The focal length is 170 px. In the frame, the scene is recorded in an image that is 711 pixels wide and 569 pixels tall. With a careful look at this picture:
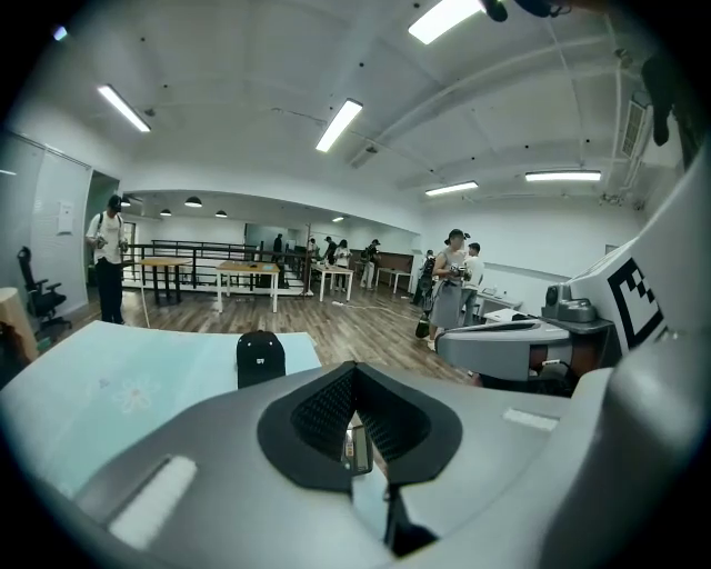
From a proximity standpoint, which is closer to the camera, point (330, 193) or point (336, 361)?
point (336, 361)

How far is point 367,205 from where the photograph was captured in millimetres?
4134

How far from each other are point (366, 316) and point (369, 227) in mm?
4463

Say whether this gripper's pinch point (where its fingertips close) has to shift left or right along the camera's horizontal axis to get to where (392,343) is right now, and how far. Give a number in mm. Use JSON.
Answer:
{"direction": "right", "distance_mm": 552}

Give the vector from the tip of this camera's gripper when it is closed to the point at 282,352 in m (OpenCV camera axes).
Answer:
(-0.235, 0.181, 0.386)

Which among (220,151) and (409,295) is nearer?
(220,151)

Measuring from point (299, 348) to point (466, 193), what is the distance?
4.925m

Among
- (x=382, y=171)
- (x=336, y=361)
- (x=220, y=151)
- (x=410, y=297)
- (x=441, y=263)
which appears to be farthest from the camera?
(x=410, y=297)

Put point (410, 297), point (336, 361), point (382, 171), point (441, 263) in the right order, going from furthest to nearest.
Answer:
1. point (410, 297)
2. point (382, 171)
3. point (441, 263)
4. point (336, 361)

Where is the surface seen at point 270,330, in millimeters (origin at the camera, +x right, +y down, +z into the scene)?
(-1114, 675, 2088)

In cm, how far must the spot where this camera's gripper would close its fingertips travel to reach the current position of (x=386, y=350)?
215.9

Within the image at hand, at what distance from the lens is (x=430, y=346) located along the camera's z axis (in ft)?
7.268

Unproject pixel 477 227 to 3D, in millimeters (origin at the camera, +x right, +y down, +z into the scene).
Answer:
(3177, -1374, 3604)

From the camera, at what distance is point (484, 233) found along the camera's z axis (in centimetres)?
344.7

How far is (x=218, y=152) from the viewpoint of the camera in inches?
89.80

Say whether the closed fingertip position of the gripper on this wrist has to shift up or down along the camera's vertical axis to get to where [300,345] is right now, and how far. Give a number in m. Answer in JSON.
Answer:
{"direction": "down", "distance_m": 0.229}

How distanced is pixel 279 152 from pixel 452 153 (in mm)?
3506

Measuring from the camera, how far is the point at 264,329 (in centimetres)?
208.2

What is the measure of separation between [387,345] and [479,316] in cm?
323.3

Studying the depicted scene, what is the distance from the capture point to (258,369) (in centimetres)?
42.3

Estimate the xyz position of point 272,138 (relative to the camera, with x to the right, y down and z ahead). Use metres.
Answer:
(-1.688, -3.014, 2.696)

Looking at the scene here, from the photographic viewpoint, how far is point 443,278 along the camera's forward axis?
2017mm

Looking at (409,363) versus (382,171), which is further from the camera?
(382,171)

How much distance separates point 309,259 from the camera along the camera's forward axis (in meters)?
3.741

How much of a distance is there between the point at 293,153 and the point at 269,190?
0.993m

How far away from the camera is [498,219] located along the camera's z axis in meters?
3.125

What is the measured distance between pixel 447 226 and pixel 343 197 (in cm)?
302.2
